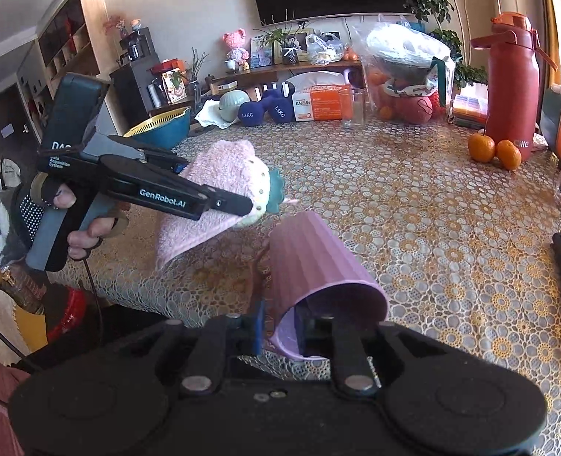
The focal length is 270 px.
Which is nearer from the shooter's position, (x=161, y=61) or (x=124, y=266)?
(x=124, y=266)

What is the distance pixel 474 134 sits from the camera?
0.34 m

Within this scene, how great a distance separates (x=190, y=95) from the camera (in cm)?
226.0

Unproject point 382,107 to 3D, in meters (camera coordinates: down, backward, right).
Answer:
(-0.263, -0.530, 0.221)

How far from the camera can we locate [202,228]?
0.21 metres

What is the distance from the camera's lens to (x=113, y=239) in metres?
0.37

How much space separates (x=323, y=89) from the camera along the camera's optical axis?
53.8 cm

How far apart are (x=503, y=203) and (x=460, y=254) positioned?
132 mm

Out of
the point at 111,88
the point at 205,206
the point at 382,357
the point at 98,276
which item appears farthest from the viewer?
the point at 111,88

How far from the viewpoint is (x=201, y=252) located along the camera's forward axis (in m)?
0.30

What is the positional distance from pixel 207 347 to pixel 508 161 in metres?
0.47

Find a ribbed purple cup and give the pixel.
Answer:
[314, 261]

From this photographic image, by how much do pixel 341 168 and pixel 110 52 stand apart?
11.089 ft

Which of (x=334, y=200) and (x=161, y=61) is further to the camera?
(x=161, y=61)

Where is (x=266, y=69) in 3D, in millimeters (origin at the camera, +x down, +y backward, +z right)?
(-1165, -1777, -102)

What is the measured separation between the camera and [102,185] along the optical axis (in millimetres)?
154

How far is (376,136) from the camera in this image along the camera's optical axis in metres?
0.47

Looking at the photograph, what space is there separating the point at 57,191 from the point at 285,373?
0.22m
